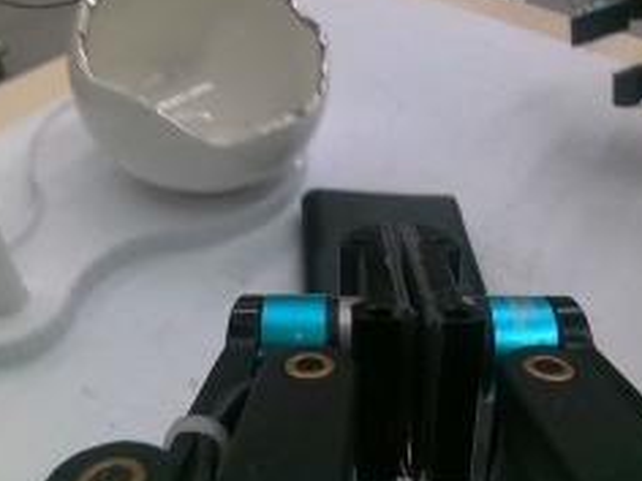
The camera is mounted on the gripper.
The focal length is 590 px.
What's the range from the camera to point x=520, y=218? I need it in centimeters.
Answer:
The depth of point x=520, y=218 is 37.0 cm.
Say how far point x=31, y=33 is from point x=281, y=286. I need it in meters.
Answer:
The distance separating point x=31, y=33 and point x=281, y=286 is roughly 1.779 m.
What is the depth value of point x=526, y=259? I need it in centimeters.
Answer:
Point x=526, y=259 lies at roughly 34.4 cm from the camera.
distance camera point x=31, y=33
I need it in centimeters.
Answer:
The z-distance from the camera to point x=31, y=33 is 176.8 cm.
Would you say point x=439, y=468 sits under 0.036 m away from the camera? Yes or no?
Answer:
No
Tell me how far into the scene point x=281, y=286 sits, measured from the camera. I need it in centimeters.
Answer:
Point x=281, y=286 is at a depth of 31.6 cm.
